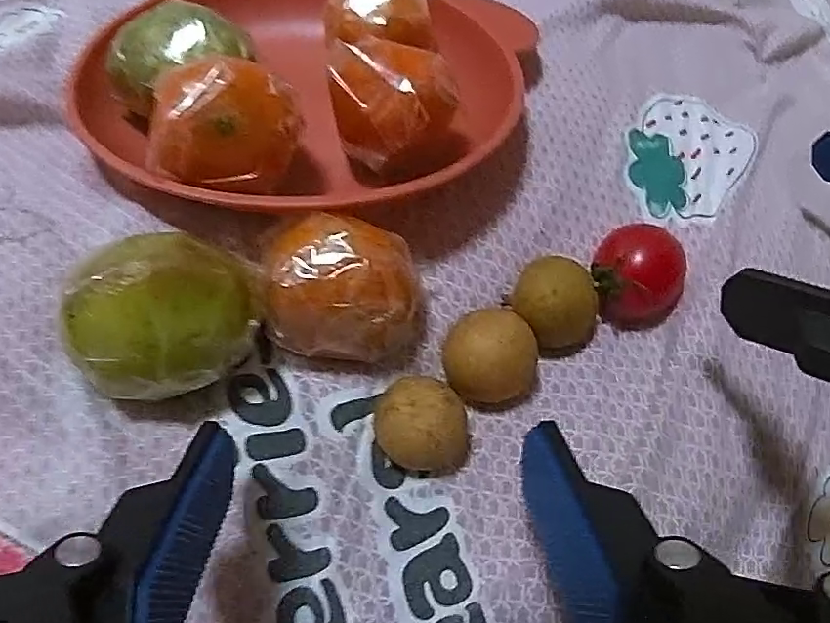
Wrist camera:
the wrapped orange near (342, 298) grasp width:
4 cm
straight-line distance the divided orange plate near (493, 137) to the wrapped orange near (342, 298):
7 cm
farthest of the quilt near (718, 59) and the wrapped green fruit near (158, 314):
The quilt
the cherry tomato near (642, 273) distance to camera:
16 cm
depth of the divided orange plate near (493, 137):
17 cm
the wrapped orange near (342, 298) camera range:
14 cm
